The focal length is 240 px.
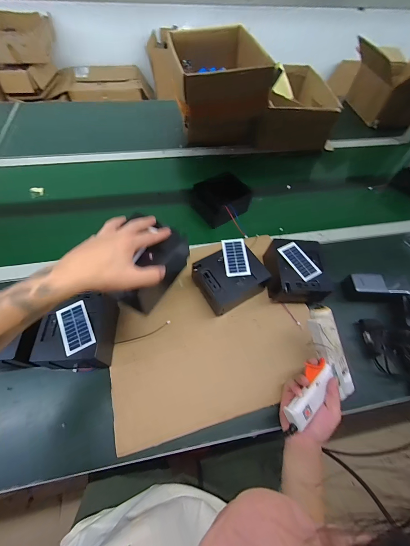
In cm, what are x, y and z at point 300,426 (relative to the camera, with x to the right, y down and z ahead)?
(15.4, 24.8, 38.3)

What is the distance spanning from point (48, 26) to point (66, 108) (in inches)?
41.54

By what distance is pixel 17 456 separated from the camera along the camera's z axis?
0.41m

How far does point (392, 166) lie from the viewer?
107.7cm

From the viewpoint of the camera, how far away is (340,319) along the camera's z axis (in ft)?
1.85

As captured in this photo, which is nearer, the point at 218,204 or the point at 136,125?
the point at 218,204

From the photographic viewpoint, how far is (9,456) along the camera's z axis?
0.40m

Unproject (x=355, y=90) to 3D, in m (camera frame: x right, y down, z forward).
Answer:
(0.687, -0.830, 1.080)

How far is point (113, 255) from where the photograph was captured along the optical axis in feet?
1.01

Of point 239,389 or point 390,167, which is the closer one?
point 239,389

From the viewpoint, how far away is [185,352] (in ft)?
1.64

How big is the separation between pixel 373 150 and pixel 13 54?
6.668 ft

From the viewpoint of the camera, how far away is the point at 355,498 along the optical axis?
89.8cm

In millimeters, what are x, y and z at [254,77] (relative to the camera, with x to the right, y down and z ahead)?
(149, -586, 711)

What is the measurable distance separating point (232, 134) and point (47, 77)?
4.817 ft

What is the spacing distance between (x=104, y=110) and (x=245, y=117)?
0.64 meters

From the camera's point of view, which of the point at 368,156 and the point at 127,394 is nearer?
the point at 127,394

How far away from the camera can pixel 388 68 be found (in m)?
0.87

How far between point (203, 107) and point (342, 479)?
1497 mm

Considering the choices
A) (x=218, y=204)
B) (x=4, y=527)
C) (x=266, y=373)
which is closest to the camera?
(x=266, y=373)

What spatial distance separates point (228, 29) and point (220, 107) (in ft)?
0.98

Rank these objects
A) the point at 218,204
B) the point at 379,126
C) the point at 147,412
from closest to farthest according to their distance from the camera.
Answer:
the point at 147,412 < the point at 218,204 < the point at 379,126

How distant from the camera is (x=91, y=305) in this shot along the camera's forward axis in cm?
48.0
